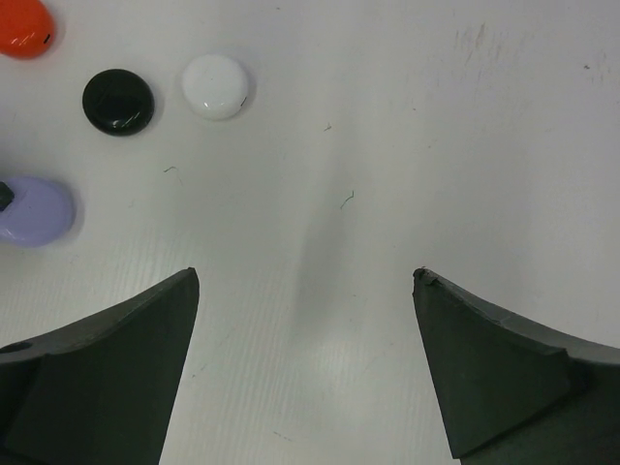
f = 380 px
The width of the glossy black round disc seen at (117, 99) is 4.9 centimeters.
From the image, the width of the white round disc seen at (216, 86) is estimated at 4.7 centimeters.
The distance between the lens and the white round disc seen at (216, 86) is 27.1 centimeters.
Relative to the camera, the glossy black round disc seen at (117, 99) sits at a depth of 26.6 centimeters.
